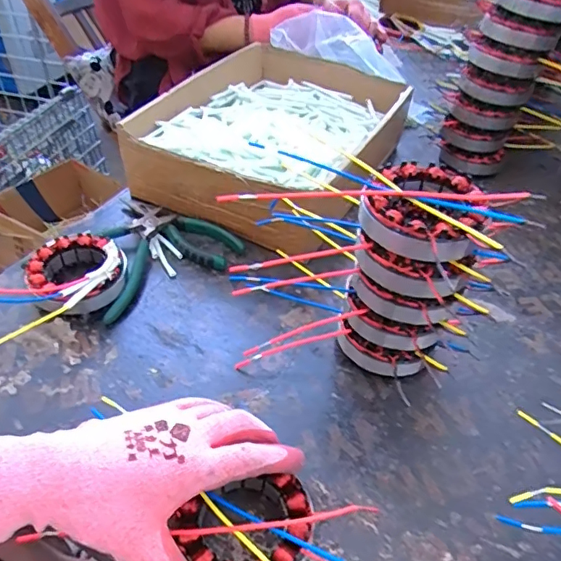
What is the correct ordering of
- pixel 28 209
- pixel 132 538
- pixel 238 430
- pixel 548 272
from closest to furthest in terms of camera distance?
pixel 132 538 < pixel 238 430 < pixel 548 272 < pixel 28 209

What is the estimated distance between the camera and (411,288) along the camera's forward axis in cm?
36.5

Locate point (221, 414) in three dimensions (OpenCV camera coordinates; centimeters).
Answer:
(-3.8, 8.6, 33.5)

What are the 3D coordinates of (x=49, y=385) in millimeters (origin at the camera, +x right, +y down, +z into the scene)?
(-185, 84, 417)

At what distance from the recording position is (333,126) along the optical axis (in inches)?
26.81

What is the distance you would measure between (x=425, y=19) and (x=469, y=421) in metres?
0.973

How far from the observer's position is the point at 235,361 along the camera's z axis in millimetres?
448

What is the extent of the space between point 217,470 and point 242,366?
0.461 feet

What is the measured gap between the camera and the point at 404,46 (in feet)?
3.310

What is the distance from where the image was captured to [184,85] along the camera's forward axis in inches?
24.69

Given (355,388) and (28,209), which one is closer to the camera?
(355,388)

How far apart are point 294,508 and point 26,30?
54.57 inches

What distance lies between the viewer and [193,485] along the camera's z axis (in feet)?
0.970

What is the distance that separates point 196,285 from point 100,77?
756 millimetres

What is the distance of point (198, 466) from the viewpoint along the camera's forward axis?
0.297 metres

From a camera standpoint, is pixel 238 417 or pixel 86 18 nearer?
pixel 238 417

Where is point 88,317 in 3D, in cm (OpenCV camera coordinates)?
(-17.2, 3.4, 46.8)

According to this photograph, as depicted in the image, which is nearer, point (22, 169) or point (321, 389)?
point (321, 389)

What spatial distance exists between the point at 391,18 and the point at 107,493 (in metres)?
1.104

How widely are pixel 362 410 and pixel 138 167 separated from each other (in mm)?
352

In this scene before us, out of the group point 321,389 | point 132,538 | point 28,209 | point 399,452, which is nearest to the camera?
point 132,538

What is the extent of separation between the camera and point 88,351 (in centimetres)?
44.5

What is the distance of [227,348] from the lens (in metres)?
0.456
